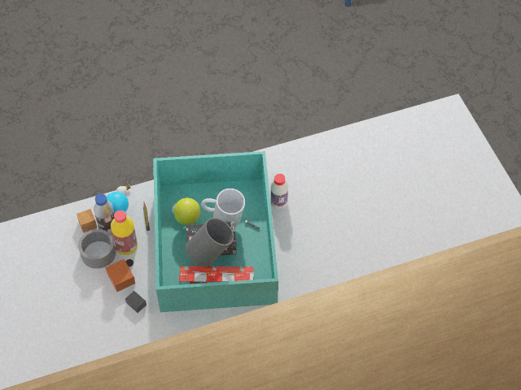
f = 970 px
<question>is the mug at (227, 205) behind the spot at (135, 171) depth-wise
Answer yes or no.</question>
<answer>no</answer>
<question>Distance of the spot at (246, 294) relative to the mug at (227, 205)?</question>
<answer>0.28 meters</answer>
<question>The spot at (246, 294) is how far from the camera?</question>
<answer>2.43 meters</answer>
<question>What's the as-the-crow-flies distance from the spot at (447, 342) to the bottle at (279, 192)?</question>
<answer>0.58 meters</answer>
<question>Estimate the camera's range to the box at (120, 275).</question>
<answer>2.50 meters</answer>
